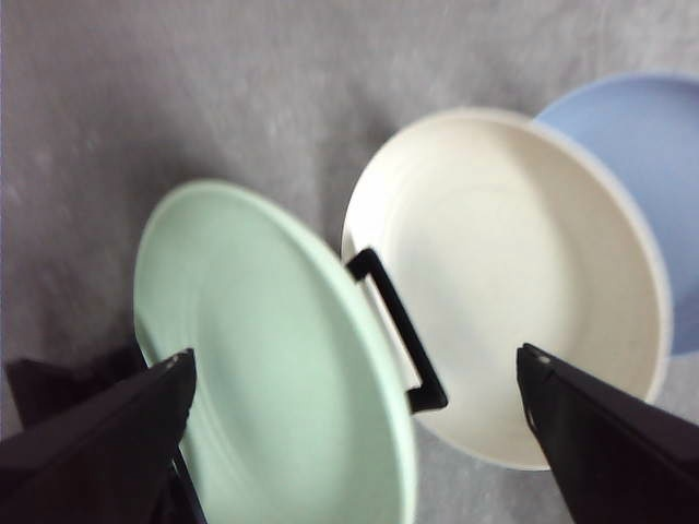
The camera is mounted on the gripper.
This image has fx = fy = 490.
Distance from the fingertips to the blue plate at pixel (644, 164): 30.4 centimetres.
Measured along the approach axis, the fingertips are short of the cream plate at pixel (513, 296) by 13.8 centimetres.
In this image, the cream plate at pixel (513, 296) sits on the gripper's right.
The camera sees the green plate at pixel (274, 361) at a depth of 23.6 centimetres.
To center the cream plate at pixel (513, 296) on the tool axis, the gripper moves 8.7 centimetres to the right and 4.3 centimetres down.
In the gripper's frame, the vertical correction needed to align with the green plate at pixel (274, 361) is 5.5 centimetres down.
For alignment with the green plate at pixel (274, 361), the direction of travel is left.
